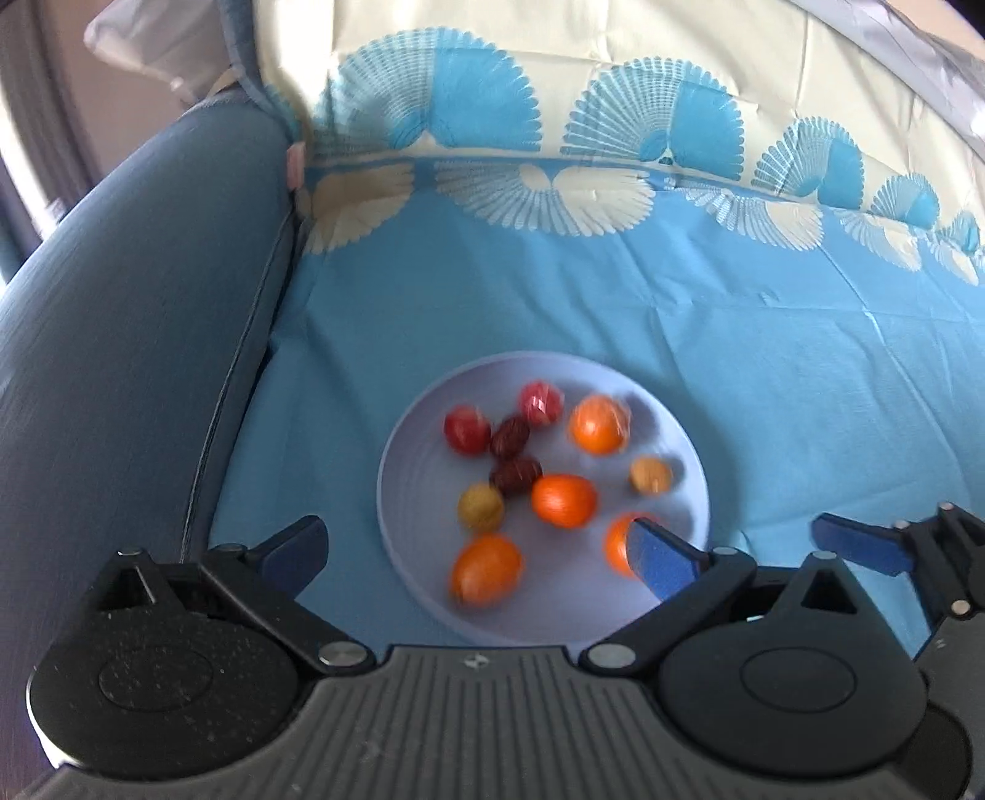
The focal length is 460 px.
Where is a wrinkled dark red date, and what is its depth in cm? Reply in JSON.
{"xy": [514, 476], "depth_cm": 26.9}
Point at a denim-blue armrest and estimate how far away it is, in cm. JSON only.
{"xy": [135, 326], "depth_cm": 20.7}
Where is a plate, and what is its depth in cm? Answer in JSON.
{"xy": [569, 598], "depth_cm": 23.8}
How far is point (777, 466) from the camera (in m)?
0.29
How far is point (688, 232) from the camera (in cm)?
46.2
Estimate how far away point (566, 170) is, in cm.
50.6
